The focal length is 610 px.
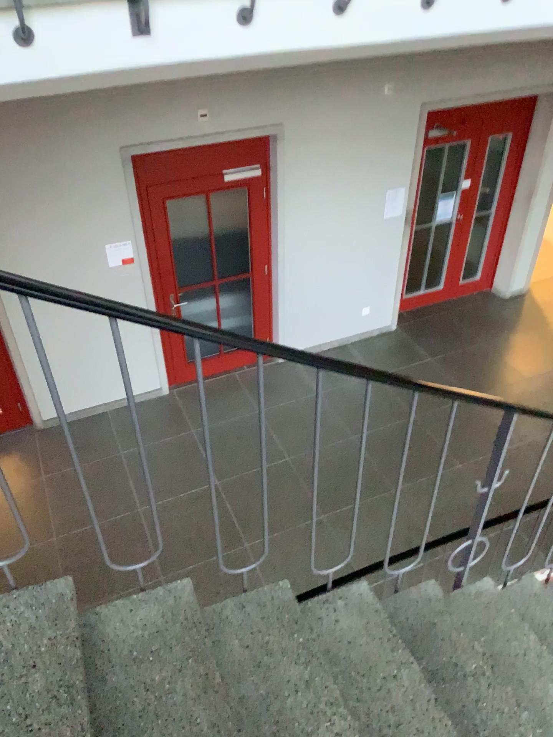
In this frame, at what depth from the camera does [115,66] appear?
5.20ft

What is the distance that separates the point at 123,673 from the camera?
1.47m

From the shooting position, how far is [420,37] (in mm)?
1800

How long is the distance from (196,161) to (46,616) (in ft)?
13.6

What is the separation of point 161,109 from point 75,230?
3.81 ft

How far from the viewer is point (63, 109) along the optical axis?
4.35m

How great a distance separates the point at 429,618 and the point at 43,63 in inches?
81.5

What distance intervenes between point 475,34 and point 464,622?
6.48ft

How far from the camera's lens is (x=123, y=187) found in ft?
15.9

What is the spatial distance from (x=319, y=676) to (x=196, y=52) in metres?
1.72

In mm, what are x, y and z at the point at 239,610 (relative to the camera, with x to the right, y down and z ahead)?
(-108, 742, 1806)

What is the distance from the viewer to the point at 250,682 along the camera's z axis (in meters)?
1.58

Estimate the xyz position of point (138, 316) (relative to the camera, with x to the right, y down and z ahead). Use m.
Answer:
(-0.23, -0.07, 1.03)

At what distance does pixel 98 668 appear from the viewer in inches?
58.7

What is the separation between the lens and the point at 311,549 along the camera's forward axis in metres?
2.19

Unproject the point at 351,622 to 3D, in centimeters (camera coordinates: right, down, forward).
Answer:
(24, 84, 195)

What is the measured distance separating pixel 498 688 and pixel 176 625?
1095 millimetres

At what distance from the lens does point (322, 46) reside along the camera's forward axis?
170cm
